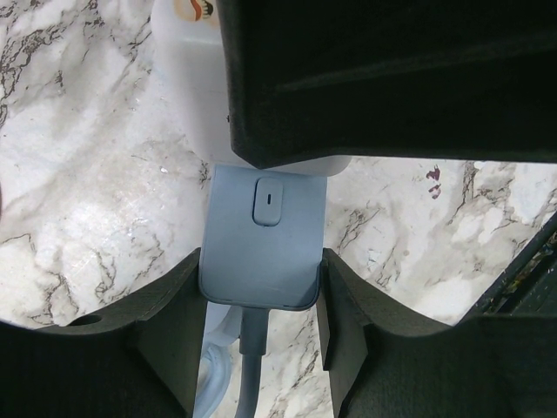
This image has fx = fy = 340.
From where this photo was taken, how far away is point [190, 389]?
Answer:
about 10.6 centimeters
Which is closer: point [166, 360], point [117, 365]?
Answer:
point [117, 365]
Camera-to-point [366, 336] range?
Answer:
about 6.1 centimeters
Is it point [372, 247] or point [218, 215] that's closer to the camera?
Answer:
point [218, 215]
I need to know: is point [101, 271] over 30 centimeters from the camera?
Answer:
no
